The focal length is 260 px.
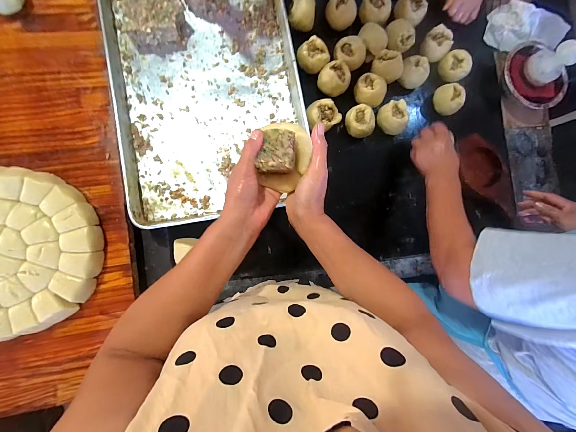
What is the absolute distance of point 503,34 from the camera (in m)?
0.708

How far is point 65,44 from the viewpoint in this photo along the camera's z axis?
1.865 feet

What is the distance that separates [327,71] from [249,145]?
1.321 ft

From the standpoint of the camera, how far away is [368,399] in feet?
0.696

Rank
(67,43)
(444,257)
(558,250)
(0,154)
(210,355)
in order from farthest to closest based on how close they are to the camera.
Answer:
1. (67,43)
2. (0,154)
3. (444,257)
4. (558,250)
5. (210,355)

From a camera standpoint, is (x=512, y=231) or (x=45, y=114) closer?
(x=512, y=231)

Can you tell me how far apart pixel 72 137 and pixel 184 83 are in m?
0.263

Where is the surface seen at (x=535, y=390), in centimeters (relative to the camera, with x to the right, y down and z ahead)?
(39.1, 27.6, 41.7)

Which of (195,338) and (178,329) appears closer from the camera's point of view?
(195,338)

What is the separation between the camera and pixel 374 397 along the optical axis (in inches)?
8.33

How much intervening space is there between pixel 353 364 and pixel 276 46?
0.696 meters

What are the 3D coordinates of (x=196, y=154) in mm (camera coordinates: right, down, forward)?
(-210, -143, 608)

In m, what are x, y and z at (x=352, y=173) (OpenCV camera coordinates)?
(0.164, -0.108, 0.671)

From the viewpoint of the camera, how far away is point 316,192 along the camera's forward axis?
0.342 metres

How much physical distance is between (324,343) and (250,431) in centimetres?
10.2

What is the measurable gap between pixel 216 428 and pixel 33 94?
0.715 meters

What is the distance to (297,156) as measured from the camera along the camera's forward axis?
1.220ft

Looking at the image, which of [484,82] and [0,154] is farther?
[484,82]

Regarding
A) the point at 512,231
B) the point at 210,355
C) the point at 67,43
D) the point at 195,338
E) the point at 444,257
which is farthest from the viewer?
the point at 67,43

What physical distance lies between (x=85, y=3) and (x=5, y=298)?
24.80 inches

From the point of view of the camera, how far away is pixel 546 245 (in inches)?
13.97

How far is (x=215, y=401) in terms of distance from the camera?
201mm

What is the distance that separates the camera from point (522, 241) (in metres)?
0.382
